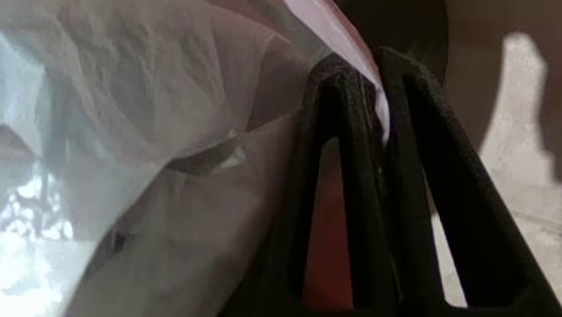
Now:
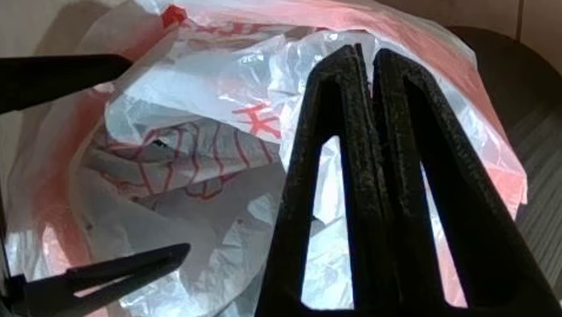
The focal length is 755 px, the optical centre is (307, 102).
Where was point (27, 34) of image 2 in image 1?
out of view
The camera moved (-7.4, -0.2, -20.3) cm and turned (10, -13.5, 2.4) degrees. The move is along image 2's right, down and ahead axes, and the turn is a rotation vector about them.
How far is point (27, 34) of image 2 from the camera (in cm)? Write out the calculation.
Match in image 1: out of view, so can't triangulate
Estimated depth ≈ 82.5 cm
